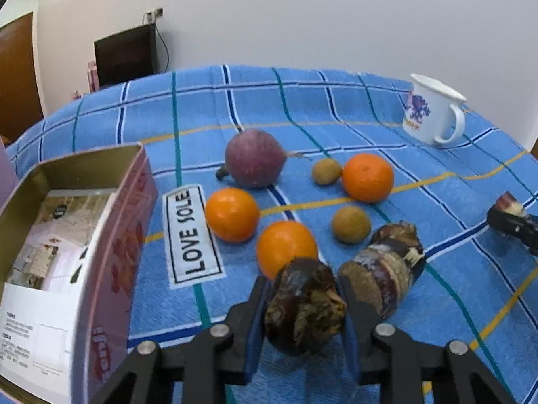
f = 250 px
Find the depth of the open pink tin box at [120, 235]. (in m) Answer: 0.117 m.
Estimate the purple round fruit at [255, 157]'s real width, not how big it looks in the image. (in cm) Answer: 4.6 cm.
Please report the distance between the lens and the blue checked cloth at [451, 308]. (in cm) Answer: 14.2 cm.
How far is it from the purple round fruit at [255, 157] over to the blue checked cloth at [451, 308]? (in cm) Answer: 18.0 cm.
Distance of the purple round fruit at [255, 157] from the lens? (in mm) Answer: 178 mm.
